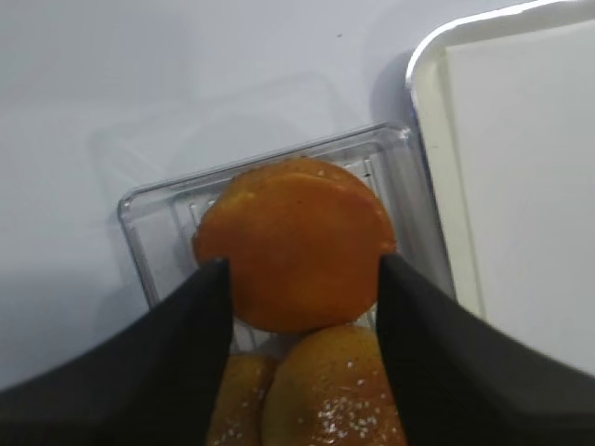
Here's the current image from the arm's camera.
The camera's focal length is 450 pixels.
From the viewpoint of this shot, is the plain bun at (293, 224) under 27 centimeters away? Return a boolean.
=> true
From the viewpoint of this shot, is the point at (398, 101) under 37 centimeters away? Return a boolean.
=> true
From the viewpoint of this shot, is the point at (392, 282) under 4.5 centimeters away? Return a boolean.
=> false
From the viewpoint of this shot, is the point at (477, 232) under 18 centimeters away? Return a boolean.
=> false
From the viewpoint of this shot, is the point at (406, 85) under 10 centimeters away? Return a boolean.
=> false
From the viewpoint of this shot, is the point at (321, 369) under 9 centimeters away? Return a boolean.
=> false
